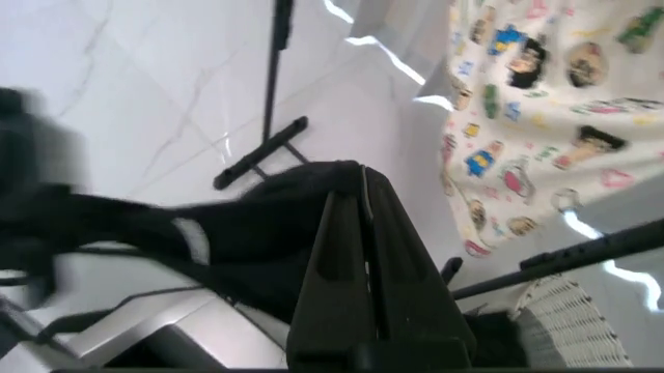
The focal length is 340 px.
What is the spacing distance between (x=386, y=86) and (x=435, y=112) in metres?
0.232

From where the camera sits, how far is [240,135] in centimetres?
114.7

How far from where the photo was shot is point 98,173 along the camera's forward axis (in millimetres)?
980

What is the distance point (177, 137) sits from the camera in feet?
3.570

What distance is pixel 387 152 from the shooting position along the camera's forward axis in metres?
1.265

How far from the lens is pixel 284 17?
0.687 metres

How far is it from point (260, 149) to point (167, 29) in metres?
0.633

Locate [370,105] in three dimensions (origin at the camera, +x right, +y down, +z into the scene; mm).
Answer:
(164, -333, 1340)

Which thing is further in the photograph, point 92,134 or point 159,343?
point 92,134

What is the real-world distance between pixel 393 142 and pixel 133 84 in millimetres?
944

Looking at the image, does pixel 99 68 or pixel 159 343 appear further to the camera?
pixel 99 68

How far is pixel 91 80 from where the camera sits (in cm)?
109.8

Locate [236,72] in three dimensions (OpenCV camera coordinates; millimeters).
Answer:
(-351, -436, 1252)

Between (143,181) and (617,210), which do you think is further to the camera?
(617,210)

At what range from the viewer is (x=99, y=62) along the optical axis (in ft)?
3.706

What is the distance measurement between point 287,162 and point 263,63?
43.8 cm

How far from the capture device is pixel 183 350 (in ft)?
2.111

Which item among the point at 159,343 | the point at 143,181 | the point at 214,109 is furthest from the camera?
the point at 214,109

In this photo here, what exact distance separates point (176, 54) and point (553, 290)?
1362 millimetres

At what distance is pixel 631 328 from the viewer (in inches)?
46.72

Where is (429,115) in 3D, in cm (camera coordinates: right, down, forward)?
(41.1, -30.3, 139.0)

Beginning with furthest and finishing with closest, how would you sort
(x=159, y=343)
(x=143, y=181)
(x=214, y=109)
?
(x=214, y=109)
(x=143, y=181)
(x=159, y=343)

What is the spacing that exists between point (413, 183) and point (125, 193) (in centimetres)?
94.1
